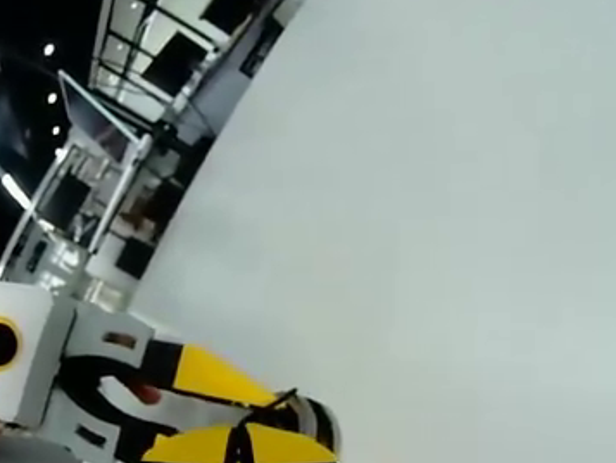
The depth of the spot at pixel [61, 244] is one hundred seventy-six inches.
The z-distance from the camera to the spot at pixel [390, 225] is seven inches.
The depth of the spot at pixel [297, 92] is sixteen inches.
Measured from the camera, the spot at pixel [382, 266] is seven inches away.
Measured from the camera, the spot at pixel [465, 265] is five inches away.
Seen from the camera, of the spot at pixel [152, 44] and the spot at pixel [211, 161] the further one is the spot at pixel [152, 44].
